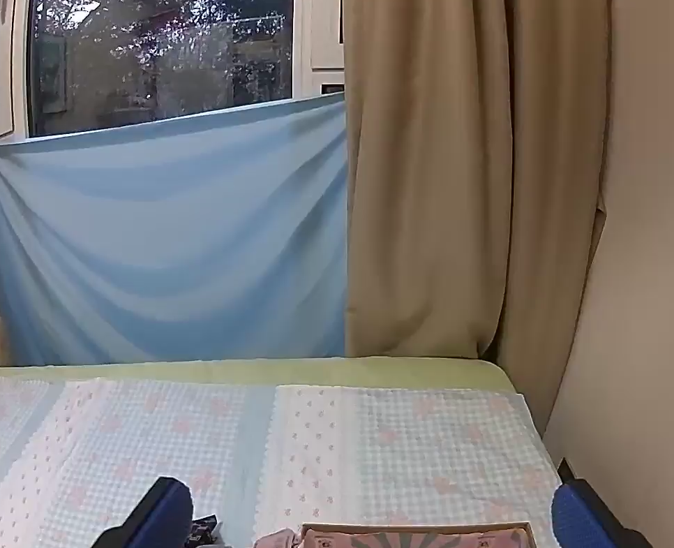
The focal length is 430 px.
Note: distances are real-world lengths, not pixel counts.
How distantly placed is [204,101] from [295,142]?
273 millimetres

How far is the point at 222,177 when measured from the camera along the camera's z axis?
42.96 inches

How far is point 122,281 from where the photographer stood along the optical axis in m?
1.184

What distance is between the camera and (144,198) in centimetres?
109.9

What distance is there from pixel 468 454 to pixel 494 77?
74.7 cm

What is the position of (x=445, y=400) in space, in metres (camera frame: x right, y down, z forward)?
(0.230, 0.264, 0.860)

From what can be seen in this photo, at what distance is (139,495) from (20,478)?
316 millimetres

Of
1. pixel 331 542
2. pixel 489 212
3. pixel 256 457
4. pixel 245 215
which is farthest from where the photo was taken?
pixel 245 215

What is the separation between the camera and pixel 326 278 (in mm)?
1197

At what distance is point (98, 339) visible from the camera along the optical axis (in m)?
1.249

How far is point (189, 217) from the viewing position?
1124 millimetres

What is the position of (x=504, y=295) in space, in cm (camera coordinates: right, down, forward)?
(38.9, 4.1, 95.3)

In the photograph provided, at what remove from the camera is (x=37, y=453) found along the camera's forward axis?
71.8 centimetres

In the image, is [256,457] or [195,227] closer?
[256,457]

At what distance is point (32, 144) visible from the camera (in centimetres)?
101.4

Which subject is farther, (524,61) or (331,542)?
(524,61)

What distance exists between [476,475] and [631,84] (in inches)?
33.07

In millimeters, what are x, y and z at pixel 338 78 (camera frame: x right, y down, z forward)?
(-5, -500, 1011)

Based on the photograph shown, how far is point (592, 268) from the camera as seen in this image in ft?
2.799

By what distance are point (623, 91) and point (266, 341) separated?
1.150 metres

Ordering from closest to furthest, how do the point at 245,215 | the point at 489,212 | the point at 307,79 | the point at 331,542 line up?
the point at 331,542 → the point at 489,212 → the point at 307,79 → the point at 245,215

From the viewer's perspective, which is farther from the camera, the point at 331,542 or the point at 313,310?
the point at 313,310

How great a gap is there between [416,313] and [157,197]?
754mm
